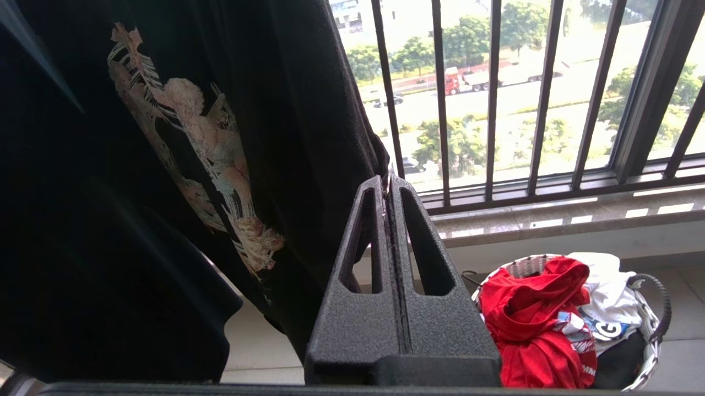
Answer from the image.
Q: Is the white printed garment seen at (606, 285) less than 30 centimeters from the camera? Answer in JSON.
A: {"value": false}
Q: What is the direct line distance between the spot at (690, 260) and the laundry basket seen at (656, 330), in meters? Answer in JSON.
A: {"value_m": 0.637}
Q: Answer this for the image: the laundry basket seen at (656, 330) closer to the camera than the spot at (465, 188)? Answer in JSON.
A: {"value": true}
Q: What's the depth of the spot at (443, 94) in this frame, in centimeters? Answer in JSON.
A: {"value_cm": 91.1}
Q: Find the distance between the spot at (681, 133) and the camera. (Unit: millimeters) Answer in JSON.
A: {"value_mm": 962}
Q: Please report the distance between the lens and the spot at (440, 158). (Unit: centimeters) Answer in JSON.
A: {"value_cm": 104.6}
